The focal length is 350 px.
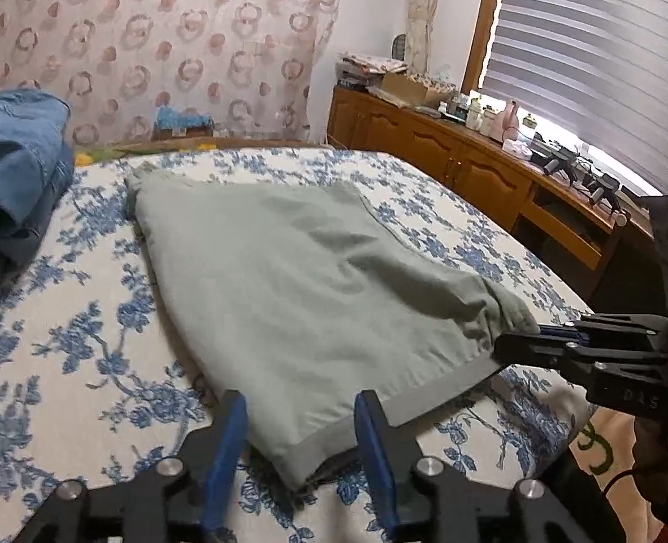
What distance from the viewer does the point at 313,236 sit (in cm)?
27.7

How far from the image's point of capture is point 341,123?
2187 millimetres

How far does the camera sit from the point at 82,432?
0.115 m

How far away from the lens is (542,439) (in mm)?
170

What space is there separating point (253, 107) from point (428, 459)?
223.6 centimetres

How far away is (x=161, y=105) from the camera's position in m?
1.684

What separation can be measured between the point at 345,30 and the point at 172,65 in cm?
113.0

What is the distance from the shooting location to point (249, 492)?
11.8 centimetres

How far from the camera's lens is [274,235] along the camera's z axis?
0.881 feet

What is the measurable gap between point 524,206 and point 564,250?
0.906ft

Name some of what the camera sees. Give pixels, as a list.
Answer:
- window blind (606, 61)

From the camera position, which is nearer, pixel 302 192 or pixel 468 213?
pixel 302 192

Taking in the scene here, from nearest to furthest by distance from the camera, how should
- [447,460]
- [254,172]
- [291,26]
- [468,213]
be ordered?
1. [447,460]
2. [254,172]
3. [468,213]
4. [291,26]

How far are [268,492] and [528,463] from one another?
0.480 ft

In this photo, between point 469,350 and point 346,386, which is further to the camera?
point 469,350

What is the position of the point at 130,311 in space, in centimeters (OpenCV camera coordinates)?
(-12.1, 2.2, 18.1)

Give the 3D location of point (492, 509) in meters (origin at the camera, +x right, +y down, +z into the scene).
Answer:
(0.039, 0.053, 0.061)

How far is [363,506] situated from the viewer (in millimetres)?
124
